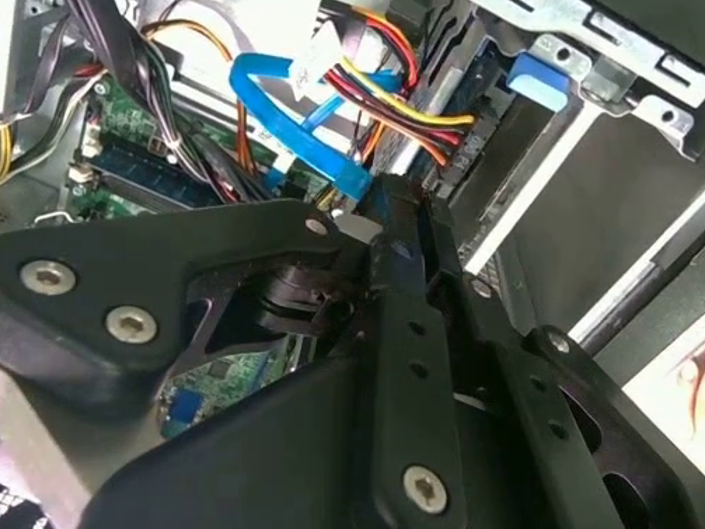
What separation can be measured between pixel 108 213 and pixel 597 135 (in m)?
0.290

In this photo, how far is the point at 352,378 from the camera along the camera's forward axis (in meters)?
0.084

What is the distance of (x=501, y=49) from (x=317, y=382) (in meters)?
0.113

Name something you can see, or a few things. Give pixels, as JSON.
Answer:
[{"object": "blue wire", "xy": [278, 118]}]

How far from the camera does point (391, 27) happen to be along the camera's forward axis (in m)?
0.191

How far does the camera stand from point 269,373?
380 millimetres

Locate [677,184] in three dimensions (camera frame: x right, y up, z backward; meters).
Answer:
(0.107, 0.026, -0.178)

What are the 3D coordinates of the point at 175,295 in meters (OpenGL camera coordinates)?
(-0.025, -0.004, -0.078)

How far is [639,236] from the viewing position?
0.610ft

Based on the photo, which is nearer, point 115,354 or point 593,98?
point 115,354

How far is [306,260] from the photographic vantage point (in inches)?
4.15

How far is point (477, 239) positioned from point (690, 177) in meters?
0.070

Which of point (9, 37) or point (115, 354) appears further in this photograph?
point (9, 37)

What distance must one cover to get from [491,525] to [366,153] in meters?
0.202

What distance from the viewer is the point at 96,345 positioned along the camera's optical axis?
66 millimetres

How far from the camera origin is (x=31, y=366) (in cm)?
6.6

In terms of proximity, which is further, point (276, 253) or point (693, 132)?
point (693, 132)

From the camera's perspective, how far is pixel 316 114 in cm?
26.5
